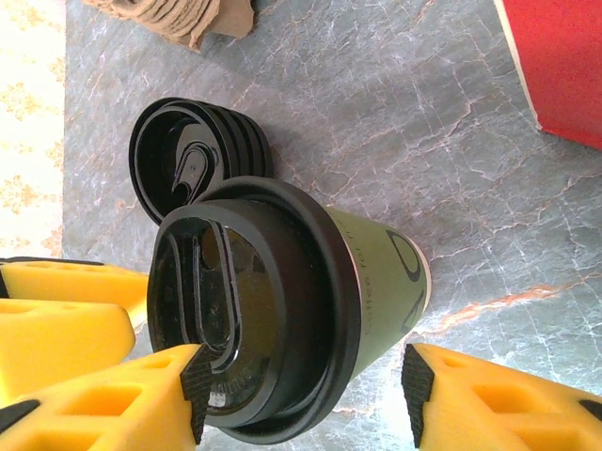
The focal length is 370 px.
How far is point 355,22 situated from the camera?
0.229 metres

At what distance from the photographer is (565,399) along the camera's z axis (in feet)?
0.206

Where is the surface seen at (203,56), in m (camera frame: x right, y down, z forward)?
(-0.090, -0.147, 0.324)

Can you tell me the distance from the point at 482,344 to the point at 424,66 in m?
0.148

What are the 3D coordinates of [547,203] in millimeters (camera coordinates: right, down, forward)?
(109, -9, 163)

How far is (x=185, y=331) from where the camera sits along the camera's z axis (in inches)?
5.00

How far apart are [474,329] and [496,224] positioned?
53 millimetres

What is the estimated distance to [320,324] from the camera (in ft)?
0.331

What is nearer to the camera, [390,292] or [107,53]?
[390,292]

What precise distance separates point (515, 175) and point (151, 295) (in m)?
0.167

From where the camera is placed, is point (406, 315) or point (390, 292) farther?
point (406, 315)

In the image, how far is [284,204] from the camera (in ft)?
0.376

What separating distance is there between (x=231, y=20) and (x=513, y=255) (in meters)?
0.232

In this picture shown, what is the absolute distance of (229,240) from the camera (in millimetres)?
111

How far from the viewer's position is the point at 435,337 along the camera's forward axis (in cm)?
19.1

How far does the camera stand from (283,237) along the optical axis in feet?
0.341

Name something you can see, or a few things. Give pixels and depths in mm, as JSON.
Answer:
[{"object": "cup", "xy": [376, 282], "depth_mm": 125}]

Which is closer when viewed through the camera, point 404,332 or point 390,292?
point 390,292
